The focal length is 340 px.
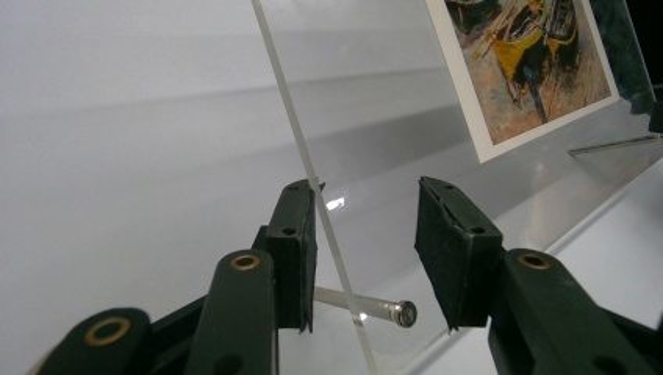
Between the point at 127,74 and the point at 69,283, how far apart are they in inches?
5.57

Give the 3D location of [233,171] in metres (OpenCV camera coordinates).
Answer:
(-0.055, -0.009, 0.191)

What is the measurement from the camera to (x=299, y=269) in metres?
0.075

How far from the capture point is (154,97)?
0.689 feet

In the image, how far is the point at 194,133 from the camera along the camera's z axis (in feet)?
0.658

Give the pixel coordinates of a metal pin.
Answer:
[376,308]

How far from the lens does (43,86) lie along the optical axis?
7.50 inches

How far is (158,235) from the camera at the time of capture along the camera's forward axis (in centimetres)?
15.6

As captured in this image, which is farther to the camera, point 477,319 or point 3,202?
point 3,202

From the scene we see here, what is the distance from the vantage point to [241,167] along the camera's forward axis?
19.4cm

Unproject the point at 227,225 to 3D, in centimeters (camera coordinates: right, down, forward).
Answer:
(-5.2, 1.9, 16.9)

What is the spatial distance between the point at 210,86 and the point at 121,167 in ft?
0.287

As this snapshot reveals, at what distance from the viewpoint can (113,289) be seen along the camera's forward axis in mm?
136

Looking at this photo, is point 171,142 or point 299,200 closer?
point 299,200

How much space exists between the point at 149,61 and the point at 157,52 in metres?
0.013

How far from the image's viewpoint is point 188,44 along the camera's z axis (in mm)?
255

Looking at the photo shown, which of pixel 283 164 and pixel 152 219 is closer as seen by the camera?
pixel 152 219

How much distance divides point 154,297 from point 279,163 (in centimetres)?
9.8
